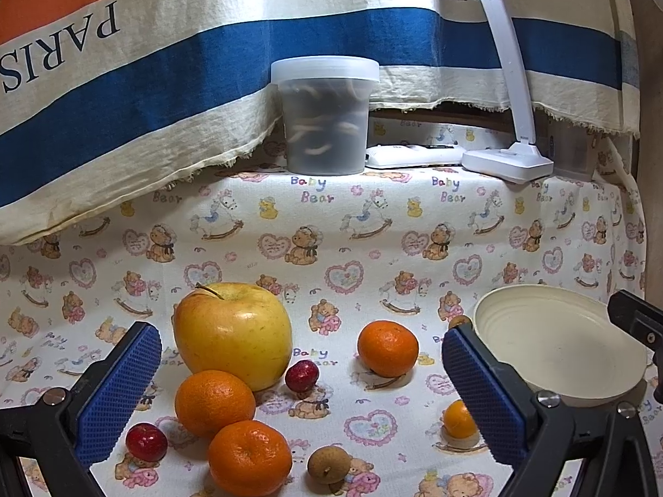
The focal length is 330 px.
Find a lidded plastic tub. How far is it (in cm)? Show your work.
Location: (326, 116)
Endpoints: (282, 116), (368, 116)
Size in the image = 368 - 282 = 86 px
True size ≈ 8.1 cm
Distance from the camera = focal length × true size / size in the image = 330 × 8.1 / 86 = 31.1 cm
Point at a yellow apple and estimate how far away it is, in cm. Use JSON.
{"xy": [233, 333], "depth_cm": 20.8}
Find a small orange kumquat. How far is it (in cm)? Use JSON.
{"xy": [460, 418], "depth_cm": 17.4}
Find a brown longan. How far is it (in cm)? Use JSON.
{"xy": [326, 464], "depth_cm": 15.1}
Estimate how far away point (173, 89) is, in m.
0.233
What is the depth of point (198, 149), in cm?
25.5
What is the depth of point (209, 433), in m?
0.170
